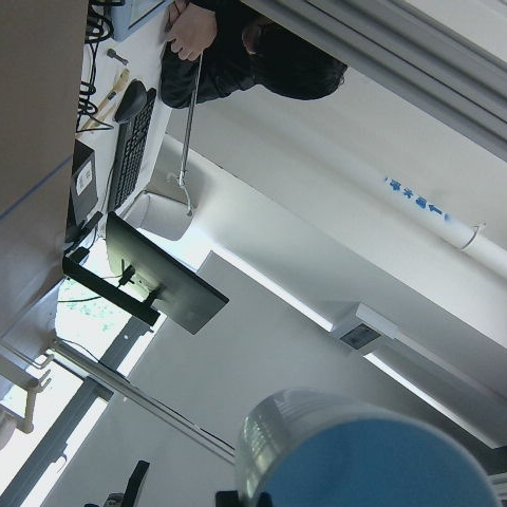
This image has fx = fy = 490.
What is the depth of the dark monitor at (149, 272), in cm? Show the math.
True size: about 31.2 cm
Edge pixels: (105, 239), (210, 317)
Apparent size = sqrt((210 - 105)^2 + (317 - 239)^2) = 131 px
Depth = focal length * true size / apparent size = 490 * 31.2 / 131 = 116.7 cm
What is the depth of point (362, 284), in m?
2.511
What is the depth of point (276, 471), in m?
0.216
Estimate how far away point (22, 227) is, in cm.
76.1
